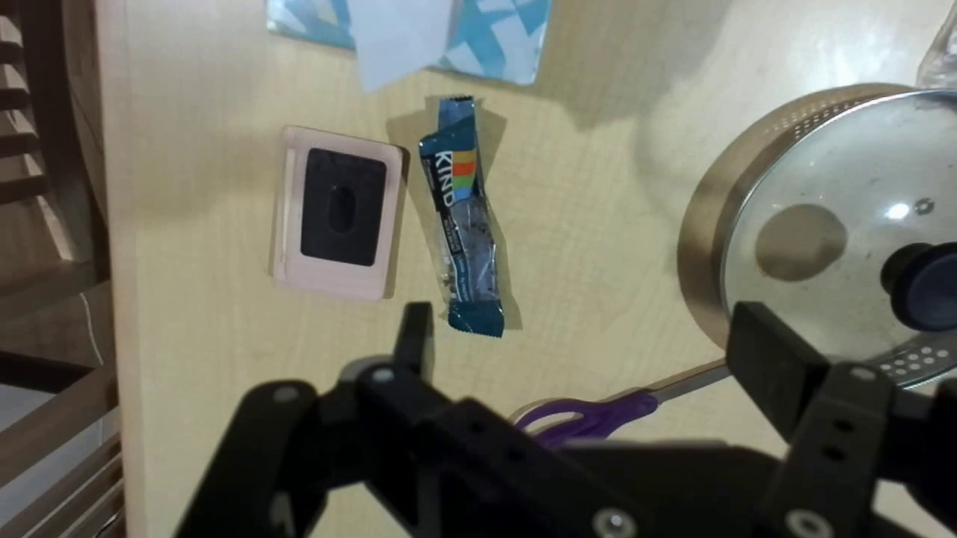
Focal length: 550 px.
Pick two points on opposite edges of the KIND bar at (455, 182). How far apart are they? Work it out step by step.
True size ≈ 16.2 cm
Endpoints: (443, 100), (477, 333)
Size in the image = √((477 - 443)² + (333 - 100)²) = 235 px
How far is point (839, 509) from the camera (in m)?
0.072
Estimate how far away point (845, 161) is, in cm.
35.5
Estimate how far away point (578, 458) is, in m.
0.093
